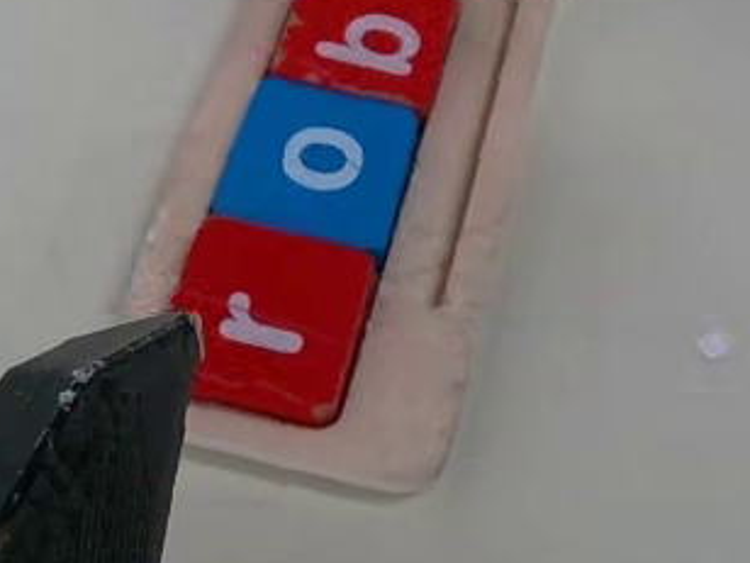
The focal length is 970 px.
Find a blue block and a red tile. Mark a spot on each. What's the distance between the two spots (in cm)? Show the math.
Blue block: pixel (322, 159), depth ≈ 17.7 cm
Red tile: pixel (278, 298), depth ≈ 16.4 cm
Difference across the image ≈ 2.6 cm
Depth difference = 17.7 - 16.4 = 1.3 cm
Straight-line distance = √(difference across the image² + depth difference²) = √(2.6² + 1.3²) = 2.9 cm
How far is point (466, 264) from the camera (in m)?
0.174
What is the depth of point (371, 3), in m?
0.194
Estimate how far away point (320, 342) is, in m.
0.161
